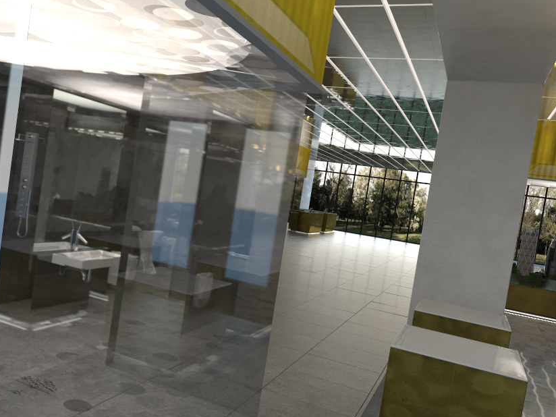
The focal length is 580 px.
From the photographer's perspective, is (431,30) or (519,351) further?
(519,351)

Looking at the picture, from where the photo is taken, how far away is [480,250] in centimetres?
1250

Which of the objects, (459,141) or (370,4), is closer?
(370,4)

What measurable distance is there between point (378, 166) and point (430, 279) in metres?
39.0

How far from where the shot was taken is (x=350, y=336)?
40.3 feet

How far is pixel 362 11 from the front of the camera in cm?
1035

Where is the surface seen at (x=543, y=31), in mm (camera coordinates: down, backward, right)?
(-2436, -8983, 3527)

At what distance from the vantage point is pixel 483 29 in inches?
358

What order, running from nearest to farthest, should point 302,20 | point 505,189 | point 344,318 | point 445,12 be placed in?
1. point 302,20
2. point 445,12
3. point 505,189
4. point 344,318

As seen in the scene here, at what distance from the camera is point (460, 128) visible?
41.4 ft

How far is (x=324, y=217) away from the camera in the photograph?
4743cm

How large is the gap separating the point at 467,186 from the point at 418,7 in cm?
407

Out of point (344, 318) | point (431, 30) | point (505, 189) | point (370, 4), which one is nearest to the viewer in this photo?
point (370, 4)

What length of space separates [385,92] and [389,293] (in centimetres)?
623

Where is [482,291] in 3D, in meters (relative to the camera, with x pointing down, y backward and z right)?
(1.61, -12.48, 3.82)

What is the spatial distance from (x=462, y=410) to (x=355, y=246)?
3070 cm

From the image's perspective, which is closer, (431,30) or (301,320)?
(431,30)

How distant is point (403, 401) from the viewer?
689cm

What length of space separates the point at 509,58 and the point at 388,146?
22.6 meters

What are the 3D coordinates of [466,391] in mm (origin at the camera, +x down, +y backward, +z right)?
(1911, -6719, 1895)

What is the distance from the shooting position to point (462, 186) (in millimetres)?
12598

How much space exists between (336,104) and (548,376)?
36.8ft

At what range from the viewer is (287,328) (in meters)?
11.8
